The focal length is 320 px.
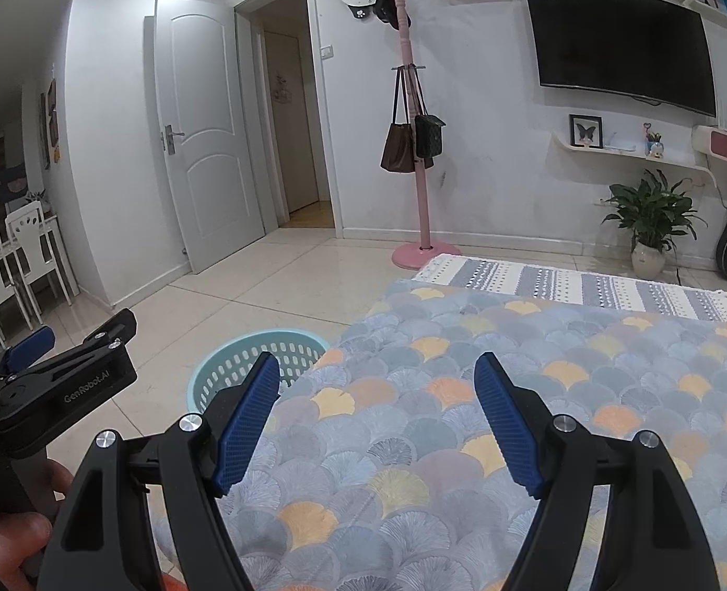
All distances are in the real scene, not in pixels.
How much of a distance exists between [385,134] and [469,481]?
1840 millimetres

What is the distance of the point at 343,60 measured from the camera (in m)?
1.574

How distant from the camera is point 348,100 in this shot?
1.699m

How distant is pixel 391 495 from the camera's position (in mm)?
237

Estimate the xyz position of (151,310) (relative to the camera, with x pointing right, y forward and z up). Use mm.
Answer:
(-1215, 1559, -103)

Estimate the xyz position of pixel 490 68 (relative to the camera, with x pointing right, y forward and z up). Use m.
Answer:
(0.642, 1.262, 1.167)

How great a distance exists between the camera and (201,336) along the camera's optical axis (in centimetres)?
127.2

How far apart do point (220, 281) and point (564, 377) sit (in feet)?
6.034

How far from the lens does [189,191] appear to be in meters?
1.837

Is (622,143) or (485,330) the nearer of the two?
(485,330)

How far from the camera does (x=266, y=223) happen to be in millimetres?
2564

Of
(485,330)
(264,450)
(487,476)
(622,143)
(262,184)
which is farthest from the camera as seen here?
(262,184)

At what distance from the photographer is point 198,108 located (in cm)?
172.6

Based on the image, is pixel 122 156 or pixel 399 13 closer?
pixel 399 13

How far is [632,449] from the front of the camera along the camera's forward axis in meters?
0.059

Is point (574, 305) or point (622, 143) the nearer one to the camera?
point (574, 305)

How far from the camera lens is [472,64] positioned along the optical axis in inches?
50.85

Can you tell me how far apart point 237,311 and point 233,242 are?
1022 mm

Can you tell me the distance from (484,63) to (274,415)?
1768mm

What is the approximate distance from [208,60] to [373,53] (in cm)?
122.9

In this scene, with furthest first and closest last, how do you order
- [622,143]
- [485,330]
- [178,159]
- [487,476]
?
1. [178,159]
2. [622,143]
3. [485,330]
4. [487,476]

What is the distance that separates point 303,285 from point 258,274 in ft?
1.263

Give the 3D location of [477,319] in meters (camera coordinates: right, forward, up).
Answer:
(0.165, 0.449, -0.035)
